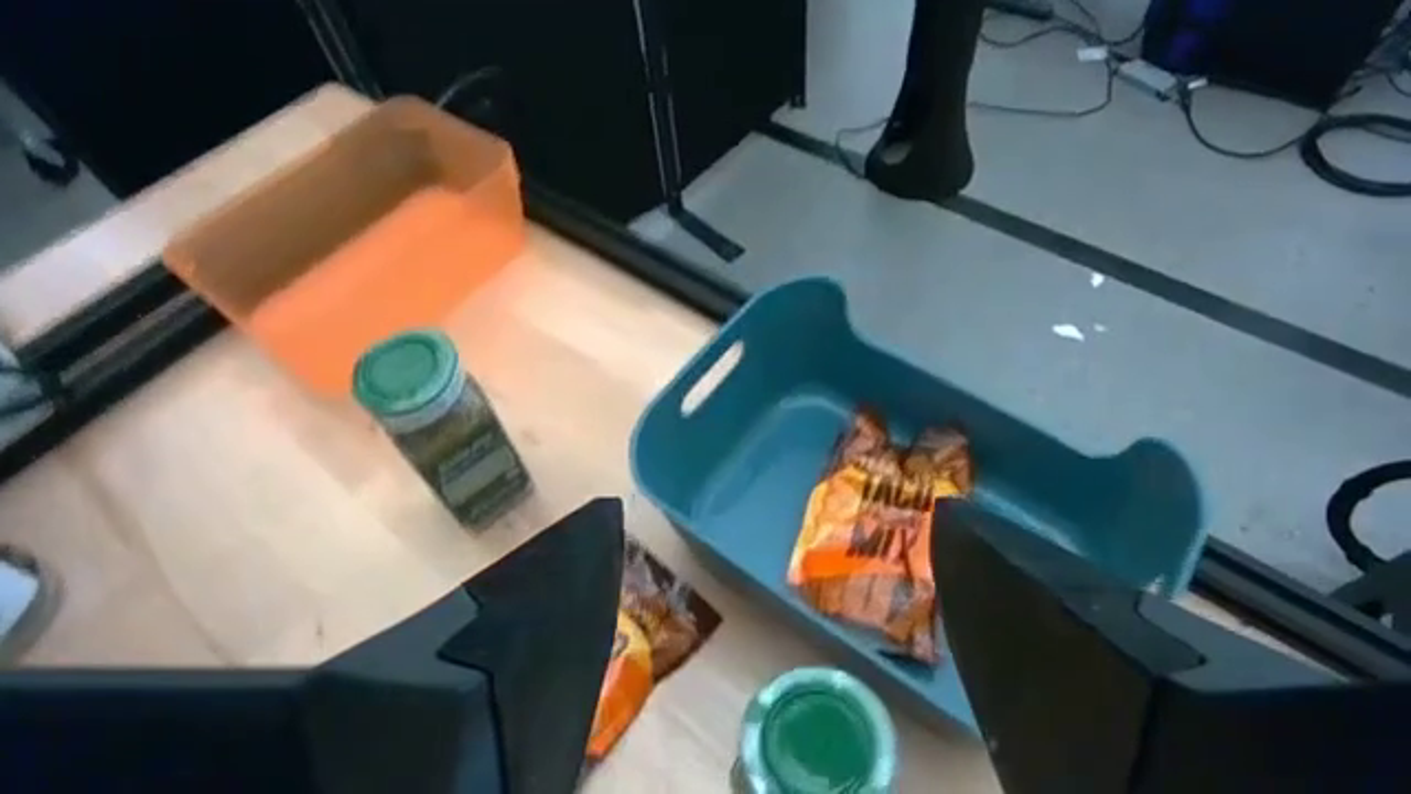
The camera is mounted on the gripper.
width of the dark-green jar at x=413, y=387 = 4 cm
point-to-point distance the blue bin at x=733, y=448–the packet at x=860, y=563 = 9 cm
